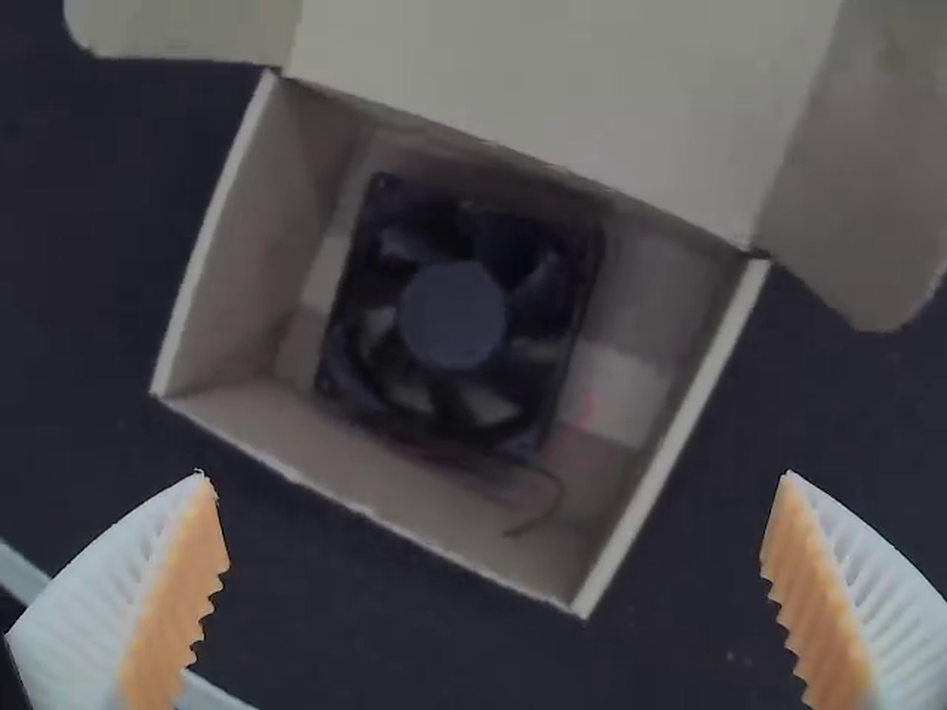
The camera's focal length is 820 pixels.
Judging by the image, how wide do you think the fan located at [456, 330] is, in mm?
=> The breadth of the fan located at [456, 330] is about 93 mm.
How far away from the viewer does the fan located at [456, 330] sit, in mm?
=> The scene depth at the fan located at [456, 330] is 304 mm.
